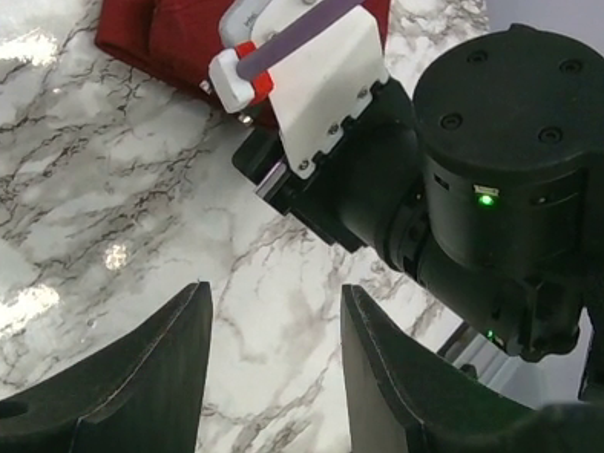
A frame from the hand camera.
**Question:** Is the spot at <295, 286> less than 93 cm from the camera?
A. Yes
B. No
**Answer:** A

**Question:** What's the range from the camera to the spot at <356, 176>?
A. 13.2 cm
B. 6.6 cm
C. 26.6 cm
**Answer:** C

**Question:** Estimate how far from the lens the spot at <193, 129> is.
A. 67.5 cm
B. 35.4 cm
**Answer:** B

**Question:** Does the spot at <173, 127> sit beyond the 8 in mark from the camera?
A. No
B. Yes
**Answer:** B

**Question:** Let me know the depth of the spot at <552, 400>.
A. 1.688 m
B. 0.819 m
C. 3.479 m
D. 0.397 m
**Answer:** B

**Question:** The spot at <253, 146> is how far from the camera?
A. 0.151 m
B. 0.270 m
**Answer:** B

